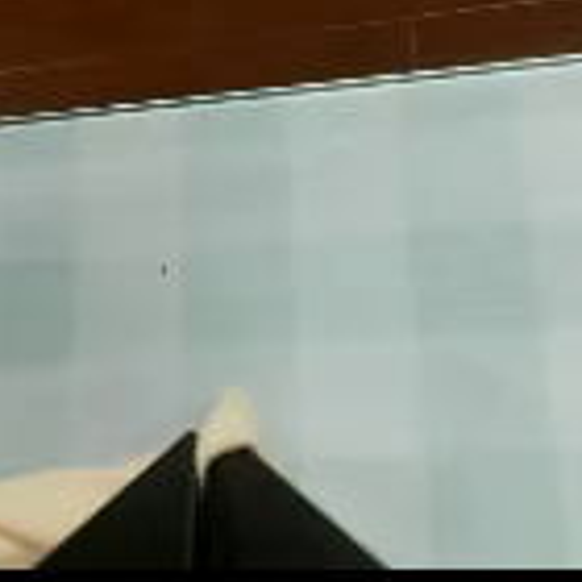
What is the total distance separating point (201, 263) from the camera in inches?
13.38

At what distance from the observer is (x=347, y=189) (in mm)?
345

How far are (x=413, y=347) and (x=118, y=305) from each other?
0.10 m

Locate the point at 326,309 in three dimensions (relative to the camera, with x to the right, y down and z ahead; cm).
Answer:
(1.2, 0.6, 33.0)

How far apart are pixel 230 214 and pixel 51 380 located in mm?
87

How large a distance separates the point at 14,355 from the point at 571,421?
188mm

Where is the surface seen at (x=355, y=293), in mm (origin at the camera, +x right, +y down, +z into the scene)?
(22, 1, 331)

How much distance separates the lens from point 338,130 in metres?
0.35

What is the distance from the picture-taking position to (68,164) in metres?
0.36

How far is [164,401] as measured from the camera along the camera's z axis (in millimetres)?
323

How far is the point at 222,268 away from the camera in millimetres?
339

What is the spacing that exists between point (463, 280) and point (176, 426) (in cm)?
11.0

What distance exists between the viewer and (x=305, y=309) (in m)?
0.33

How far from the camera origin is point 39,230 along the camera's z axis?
34.8 centimetres

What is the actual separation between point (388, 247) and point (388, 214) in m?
0.01

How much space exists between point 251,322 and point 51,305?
0.07 metres

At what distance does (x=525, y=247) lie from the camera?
334mm

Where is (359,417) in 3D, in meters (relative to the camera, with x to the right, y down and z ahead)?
(0.022, 0.041, 0.315)
